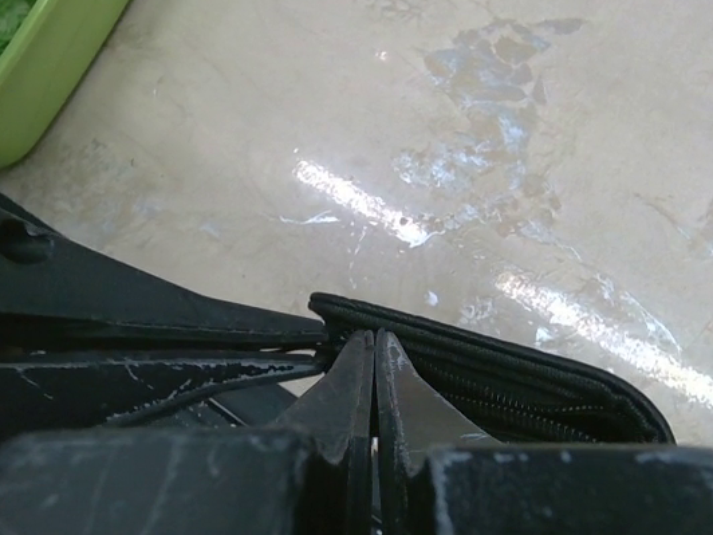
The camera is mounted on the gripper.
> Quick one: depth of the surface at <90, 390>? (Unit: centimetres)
Approximately 9.6cm
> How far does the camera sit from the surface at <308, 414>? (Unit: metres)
Approximately 0.087m
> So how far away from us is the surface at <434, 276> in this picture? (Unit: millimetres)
Approximately 366mm
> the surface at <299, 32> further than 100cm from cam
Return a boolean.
False
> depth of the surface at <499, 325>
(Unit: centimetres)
Approximately 34.9cm
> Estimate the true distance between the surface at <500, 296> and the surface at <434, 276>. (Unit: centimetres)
Approximately 4.7cm
